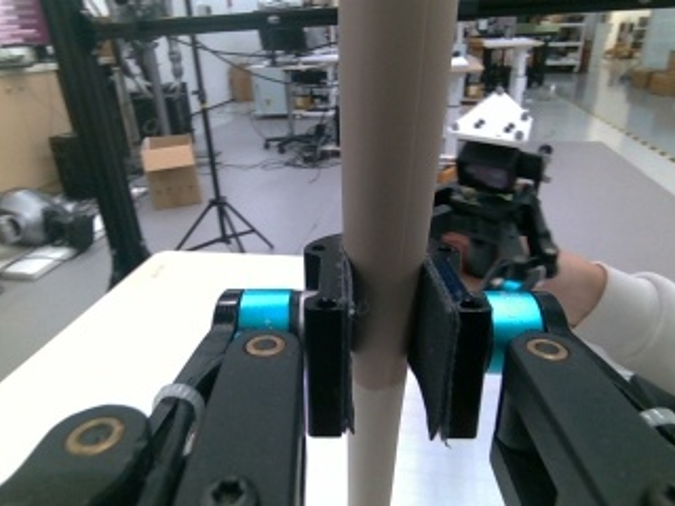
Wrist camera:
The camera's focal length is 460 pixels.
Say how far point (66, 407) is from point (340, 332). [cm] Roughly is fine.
Best guess: 47 cm.
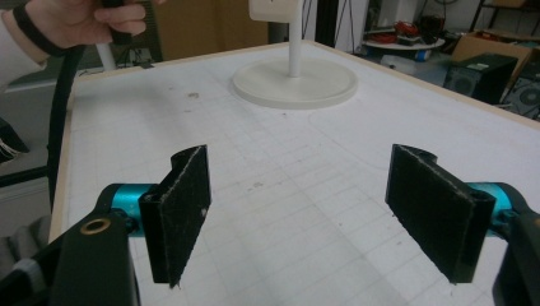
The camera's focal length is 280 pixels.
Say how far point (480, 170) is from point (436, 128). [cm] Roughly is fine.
Best guess: 8 cm.
